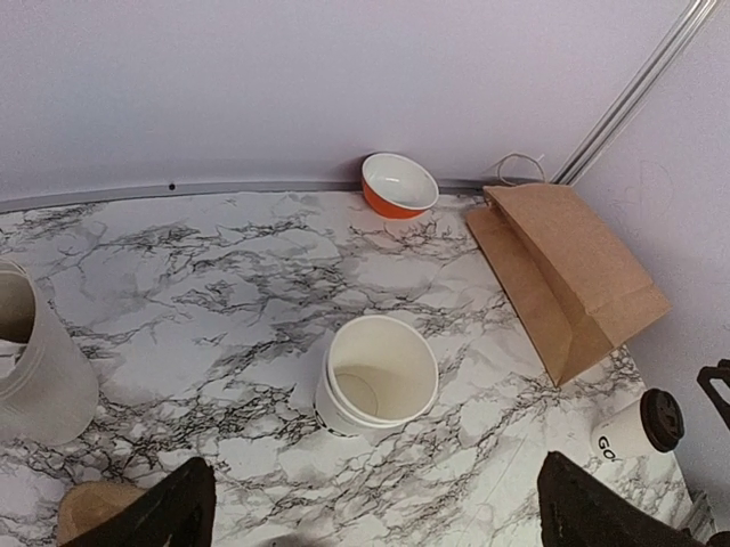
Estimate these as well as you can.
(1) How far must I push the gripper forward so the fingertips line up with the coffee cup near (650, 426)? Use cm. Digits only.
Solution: 19.4
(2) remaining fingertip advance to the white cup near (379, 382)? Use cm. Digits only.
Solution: 23.2
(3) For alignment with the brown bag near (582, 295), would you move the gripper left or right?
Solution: right
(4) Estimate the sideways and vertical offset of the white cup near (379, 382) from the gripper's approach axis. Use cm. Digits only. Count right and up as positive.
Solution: 0.5, -15.7
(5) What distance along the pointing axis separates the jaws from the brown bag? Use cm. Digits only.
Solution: 33.8
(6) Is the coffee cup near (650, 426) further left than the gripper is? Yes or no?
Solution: no
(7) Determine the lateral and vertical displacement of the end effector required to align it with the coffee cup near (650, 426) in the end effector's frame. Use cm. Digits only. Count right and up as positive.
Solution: 33.8, -22.5
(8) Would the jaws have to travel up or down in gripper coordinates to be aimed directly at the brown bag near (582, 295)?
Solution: down
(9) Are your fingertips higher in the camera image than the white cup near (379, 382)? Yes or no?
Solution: no
